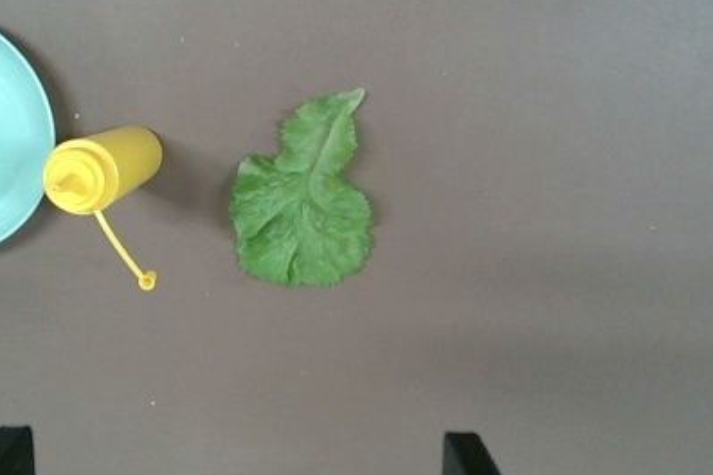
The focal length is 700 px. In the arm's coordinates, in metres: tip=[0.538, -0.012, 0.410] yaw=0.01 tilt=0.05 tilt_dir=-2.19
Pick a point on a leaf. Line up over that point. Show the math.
Leaf: pixel (299, 218)
Going straight down, the gripper lands at: (287, 189)
Error right in the picture ≈ 0.010 m
Error up in the picture ≈ -0.024 m
Picture right, in the arm's axes = (cos(yaw), sin(yaw)) = (cos(0.01), sin(0.01)) = (1.000, 0.010)
Picture up, in the arm's axes = (-sin(yaw), cos(yaw)) = (-0.010, 1.000)
Move = error right × picture right + error up × picture up = 0.010 × (1.000, 0.010) + (-0.024) × (-0.010, 1.000) = (0.010, -0.024) m
Target = tip + move = (0.538, -0.012) + (0.010, -0.024) = (0.548, -0.036) m
Distance to move = √(0.010² + (-0.024)²) = 0.026 m
Already lined up (within 0.02 m)? 0.026 ≥ 0.02, so no
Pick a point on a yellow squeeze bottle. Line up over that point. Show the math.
Yellow squeeze bottle: pixel (92, 171)
Going straight down, the gripper lands at: (287, 189)
Error right in the picture ≈ -0.113 m
Error up in the picture ≈ 0.033 m
Picture right, in the arm's axes = (cos(yaw), sin(yaw)) = (cos(0.01), sin(0.01)) = (1.000, 0.010)
Picture up, in the arm's axes = (-sin(yaw), cos(yaw)) = (-0.010, 1.000)
Move = error right × picture right + error up × picture up = -0.113 × (1.000, 0.010) + 0.033 × (-0.010, 1.000) = (-0.113, 0.032) m
Target = tip + move = (0.538, -0.012) + (-0.113, 0.032) = (0.425, 0.020) m
Distance to move = √((-0.113)² + 0.032²) = 0.117 m
Already lined up (within 0.02 m)? 0.117 ≥ 0.02, so no
